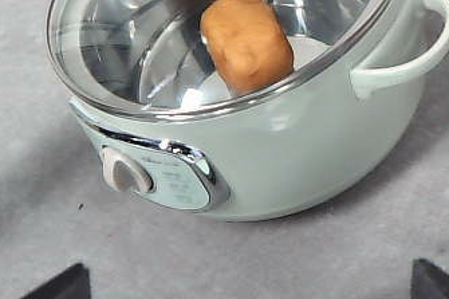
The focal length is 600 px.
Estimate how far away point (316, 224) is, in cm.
41.5
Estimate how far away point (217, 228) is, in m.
0.44
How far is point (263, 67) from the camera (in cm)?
39.7
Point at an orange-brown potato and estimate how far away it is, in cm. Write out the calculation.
Position in the image: (251, 51)
Endpoints: (211, 58), (277, 25)
Size in the image = √((277 − 211)² + (58 − 25)²) = 74 px
Actual size ≈ 5.1 cm
Depth = focal length × actual size / size in the image = 600 × 5.1 / 74 = 41.4 cm
